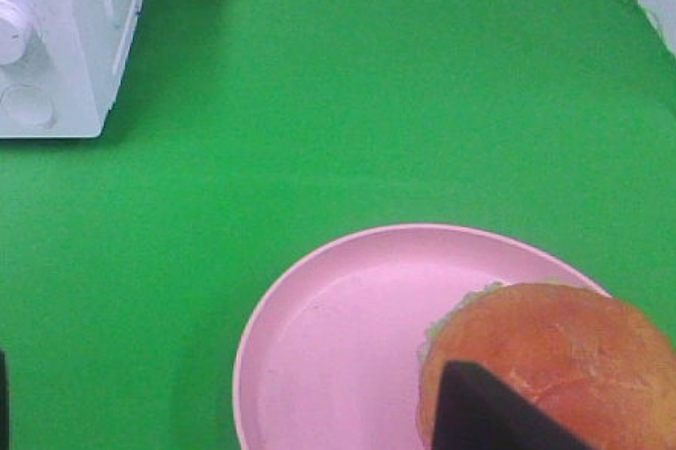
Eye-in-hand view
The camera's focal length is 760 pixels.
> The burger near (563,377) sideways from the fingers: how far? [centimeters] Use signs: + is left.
-13
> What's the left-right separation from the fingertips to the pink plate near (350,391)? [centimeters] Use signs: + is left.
-7
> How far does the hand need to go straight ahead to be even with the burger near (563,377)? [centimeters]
14
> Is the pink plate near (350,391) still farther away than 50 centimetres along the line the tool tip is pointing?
No
